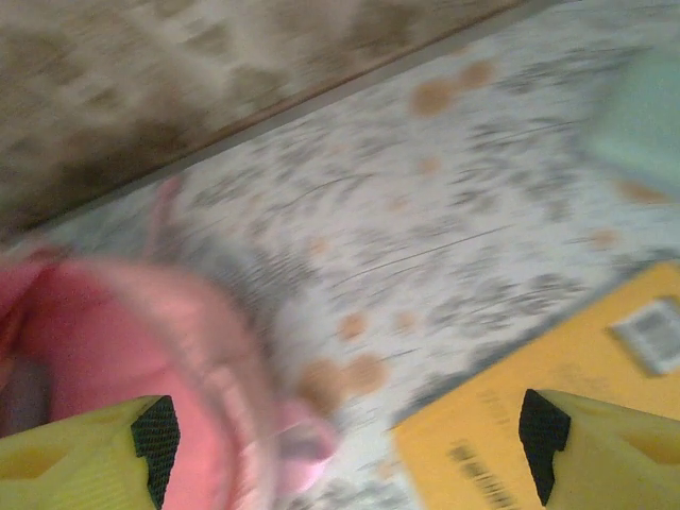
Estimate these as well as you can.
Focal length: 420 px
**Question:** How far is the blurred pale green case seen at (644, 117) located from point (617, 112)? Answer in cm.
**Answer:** around 1.5cm

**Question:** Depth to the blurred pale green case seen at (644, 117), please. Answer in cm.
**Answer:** around 24.5cm

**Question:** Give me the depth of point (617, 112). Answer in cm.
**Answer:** around 25.4cm

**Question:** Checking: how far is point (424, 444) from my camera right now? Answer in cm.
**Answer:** around 27.4cm

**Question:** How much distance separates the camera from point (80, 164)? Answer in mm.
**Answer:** around 520mm

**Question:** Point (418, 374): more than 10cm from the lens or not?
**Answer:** yep

